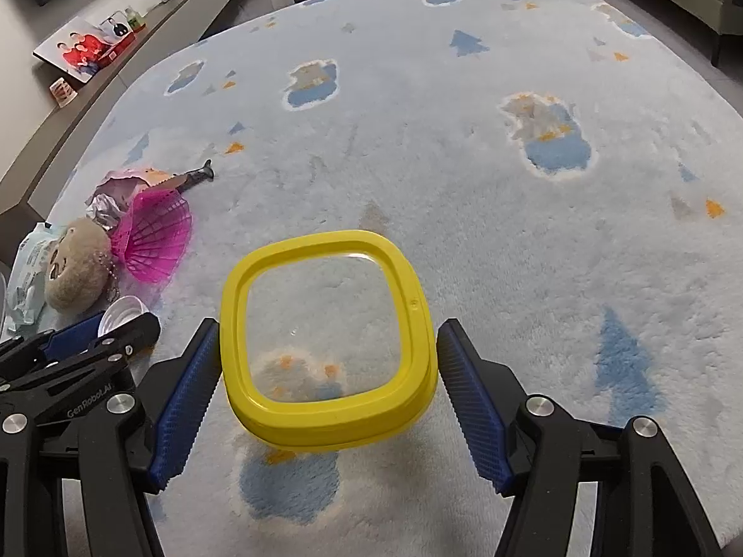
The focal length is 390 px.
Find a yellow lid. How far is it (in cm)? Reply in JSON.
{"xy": [382, 412], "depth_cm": 9.3}
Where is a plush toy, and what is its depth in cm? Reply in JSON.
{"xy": [81, 258], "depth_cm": 23.1}
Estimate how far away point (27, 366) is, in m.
0.16
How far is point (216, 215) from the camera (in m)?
0.27
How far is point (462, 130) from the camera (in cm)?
24.0
